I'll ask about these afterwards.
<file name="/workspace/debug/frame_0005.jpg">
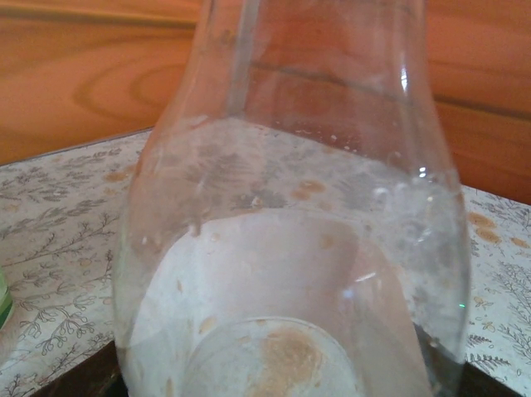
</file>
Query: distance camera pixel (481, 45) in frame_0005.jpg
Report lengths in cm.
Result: 51.8
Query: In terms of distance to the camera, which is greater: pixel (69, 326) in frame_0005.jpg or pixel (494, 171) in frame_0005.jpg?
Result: pixel (494, 171) in frame_0005.jpg
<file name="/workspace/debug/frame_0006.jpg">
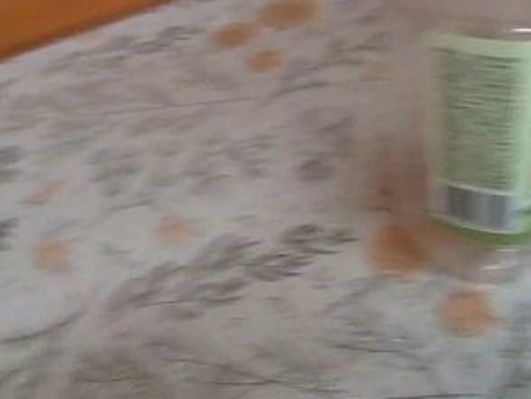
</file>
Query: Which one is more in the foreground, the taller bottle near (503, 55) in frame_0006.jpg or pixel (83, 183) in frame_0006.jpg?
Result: taller bottle near (503, 55) in frame_0006.jpg
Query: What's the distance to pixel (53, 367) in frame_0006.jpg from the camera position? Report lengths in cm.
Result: 28.6
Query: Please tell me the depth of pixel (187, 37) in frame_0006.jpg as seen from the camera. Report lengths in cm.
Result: 44.8
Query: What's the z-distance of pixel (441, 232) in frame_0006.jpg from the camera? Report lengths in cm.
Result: 26.5
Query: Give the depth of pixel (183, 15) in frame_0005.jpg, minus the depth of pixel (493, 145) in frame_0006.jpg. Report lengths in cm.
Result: 41.4
